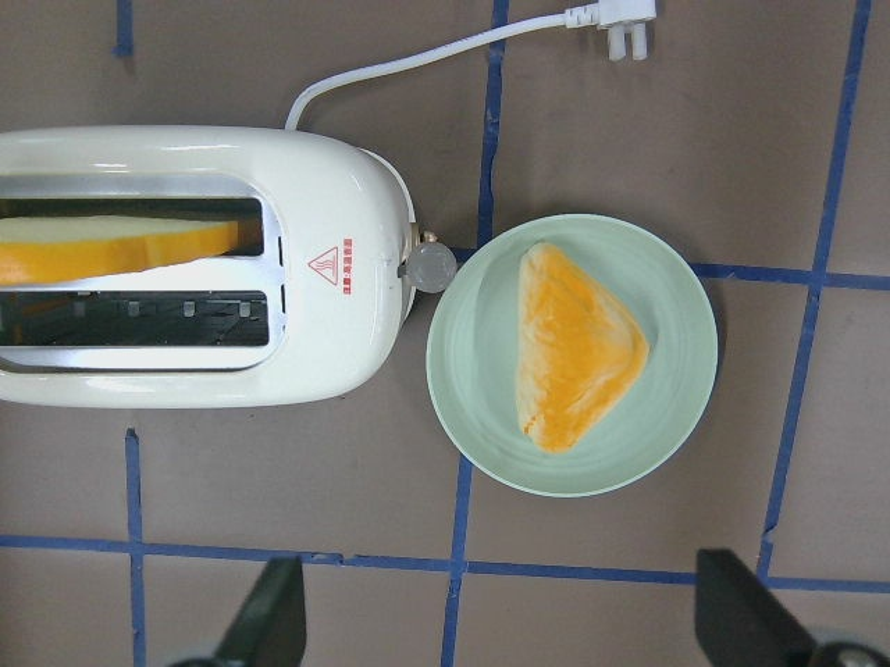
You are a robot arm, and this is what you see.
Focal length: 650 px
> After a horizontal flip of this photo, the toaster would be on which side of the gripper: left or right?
right
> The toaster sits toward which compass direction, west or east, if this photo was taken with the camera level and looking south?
east
